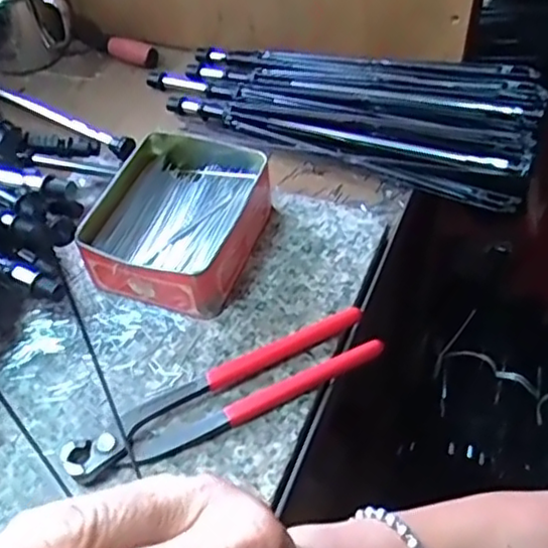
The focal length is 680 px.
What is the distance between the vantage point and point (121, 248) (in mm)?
470

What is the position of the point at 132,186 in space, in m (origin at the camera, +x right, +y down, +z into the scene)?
(-0.106, -0.065, 0.510)

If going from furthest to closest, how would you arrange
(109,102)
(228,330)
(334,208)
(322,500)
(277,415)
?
(322,500) > (109,102) > (334,208) > (228,330) > (277,415)

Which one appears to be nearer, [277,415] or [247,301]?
[277,415]

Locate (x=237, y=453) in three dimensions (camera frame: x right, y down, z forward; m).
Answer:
(-0.021, 0.105, 0.396)

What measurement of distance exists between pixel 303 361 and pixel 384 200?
177mm

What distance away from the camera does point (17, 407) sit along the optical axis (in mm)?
426

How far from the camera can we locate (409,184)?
1.751 ft

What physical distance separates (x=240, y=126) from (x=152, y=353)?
0.773 feet

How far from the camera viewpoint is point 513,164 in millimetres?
492

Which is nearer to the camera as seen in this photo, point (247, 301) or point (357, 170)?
point (247, 301)

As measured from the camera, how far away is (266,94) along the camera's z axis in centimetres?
60.1

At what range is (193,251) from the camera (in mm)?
460

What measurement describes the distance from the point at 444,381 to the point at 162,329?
0.646m

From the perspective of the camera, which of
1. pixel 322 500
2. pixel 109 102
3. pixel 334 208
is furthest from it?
pixel 322 500

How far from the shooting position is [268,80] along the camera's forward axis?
2.005ft

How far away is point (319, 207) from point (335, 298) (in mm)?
84

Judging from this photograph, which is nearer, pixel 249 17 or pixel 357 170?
pixel 357 170

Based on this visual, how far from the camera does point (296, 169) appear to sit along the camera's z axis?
0.574 metres

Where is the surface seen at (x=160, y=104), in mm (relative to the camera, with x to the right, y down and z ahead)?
(-106, -158, 640)

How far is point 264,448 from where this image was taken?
1.303 ft

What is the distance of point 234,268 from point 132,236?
0.080 metres

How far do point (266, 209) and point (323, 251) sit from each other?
5.4 centimetres
